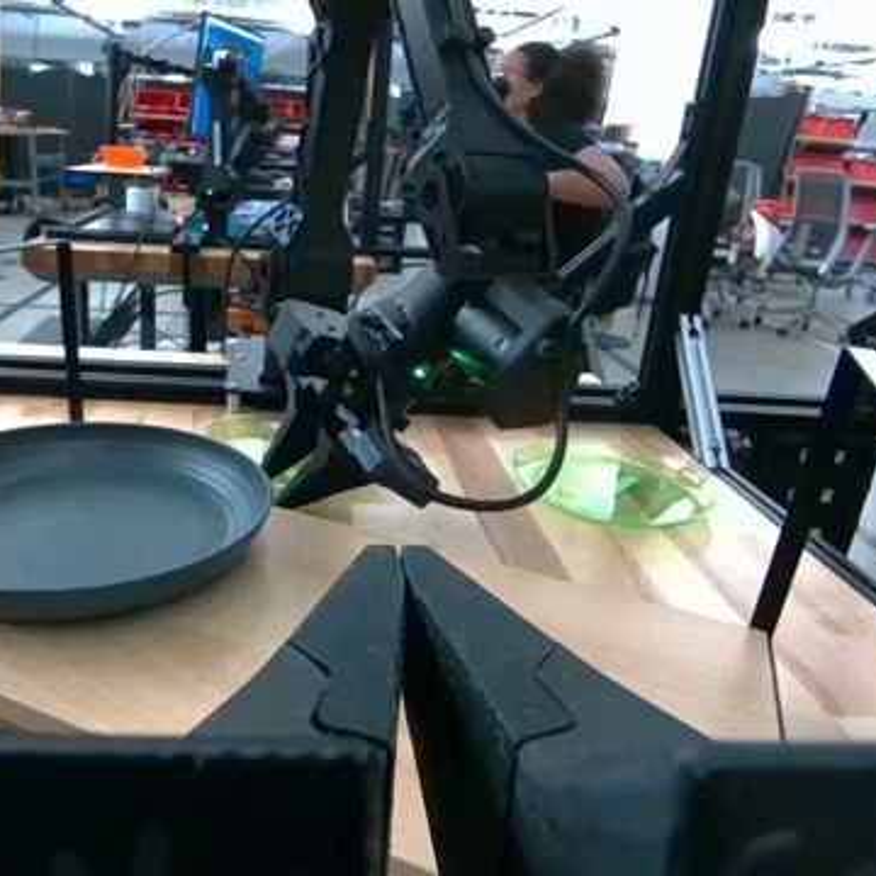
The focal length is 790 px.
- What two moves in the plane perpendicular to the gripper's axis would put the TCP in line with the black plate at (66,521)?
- Shift 16 centimeters to the left and 13 centimeters down.
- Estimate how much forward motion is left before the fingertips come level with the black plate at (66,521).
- Roughly 29 centimeters.
